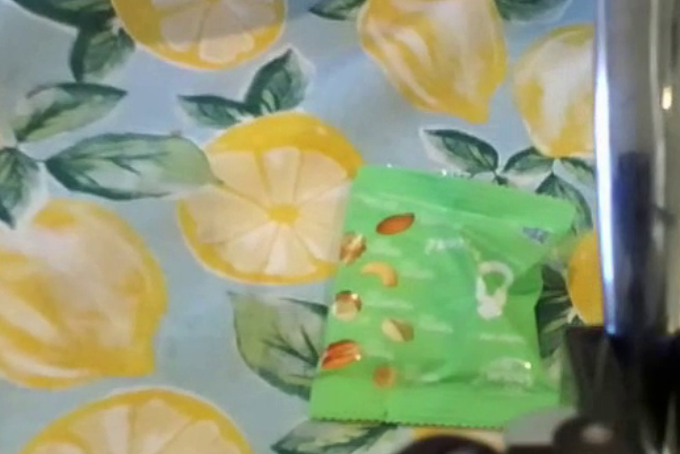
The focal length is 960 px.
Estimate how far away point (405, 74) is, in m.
0.417
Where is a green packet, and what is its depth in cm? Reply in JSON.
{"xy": [451, 238], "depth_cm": 35.3}
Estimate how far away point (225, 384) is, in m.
0.333
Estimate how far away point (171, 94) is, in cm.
39.0
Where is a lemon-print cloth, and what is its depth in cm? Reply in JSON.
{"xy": [20, 123], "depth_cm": 36.7}
